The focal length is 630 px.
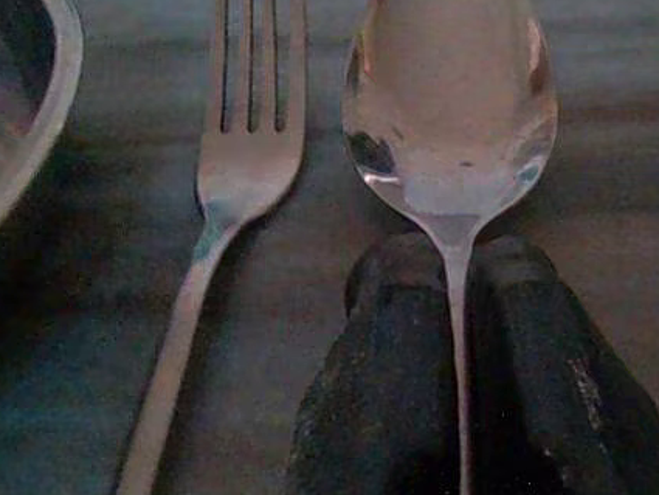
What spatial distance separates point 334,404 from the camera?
0.219 ft

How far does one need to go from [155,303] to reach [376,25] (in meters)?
0.064

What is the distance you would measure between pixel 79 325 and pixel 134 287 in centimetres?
1.0

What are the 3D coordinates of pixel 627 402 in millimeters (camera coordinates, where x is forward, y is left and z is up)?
(65, -32, -17)

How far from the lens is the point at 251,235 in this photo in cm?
11.4

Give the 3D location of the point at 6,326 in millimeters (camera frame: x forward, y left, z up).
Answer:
(109, 53, -13)

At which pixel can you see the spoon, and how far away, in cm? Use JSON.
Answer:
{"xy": [453, 78], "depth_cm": 11.8}

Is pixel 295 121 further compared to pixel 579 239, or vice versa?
pixel 295 121

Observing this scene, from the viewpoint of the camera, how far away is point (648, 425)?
0.064 metres

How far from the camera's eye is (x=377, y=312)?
79 millimetres

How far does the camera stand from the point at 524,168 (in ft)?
0.365

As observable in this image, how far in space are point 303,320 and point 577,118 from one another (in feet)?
0.208

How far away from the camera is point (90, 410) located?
0.097 m

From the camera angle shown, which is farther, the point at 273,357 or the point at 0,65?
the point at 0,65

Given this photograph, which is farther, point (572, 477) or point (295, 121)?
point (295, 121)

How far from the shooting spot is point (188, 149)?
0.128m

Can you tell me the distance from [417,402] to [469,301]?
0.037m

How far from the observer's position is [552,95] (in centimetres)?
11.6
